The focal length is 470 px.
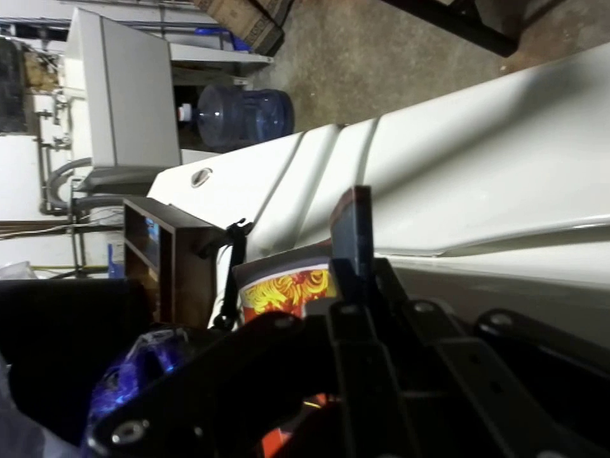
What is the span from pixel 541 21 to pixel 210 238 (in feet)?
3.427

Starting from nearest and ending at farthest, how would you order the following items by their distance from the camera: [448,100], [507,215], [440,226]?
[507,215] < [440,226] < [448,100]

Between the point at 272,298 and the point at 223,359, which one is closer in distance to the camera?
the point at 223,359

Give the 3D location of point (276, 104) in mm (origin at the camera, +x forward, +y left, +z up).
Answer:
(2130, 134, 568)

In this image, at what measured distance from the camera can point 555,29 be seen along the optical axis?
1.148 metres

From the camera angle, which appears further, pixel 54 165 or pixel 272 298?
pixel 54 165

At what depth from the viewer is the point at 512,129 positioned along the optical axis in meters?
0.303

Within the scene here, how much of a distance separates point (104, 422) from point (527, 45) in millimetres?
1364

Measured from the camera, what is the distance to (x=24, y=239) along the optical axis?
6.489 ft

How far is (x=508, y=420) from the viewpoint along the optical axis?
0.262 ft

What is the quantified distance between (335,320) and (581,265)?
170 millimetres

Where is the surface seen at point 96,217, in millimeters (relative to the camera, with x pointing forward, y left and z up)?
(2071, 951, 51)

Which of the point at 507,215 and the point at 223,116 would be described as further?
the point at 223,116

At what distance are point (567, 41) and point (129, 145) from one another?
4.715ft

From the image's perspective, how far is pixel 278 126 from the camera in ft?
7.032

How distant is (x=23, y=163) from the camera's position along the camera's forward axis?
6.550 feet

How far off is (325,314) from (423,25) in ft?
5.062

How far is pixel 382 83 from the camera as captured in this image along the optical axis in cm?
165.3

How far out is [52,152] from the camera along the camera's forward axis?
6.693 ft

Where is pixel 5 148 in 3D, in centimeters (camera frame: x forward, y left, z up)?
(195.9, 130.3, 35.0)

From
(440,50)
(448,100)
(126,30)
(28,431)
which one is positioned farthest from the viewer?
(126,30)

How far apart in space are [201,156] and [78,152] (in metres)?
0.504

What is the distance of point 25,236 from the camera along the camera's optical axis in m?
1.978
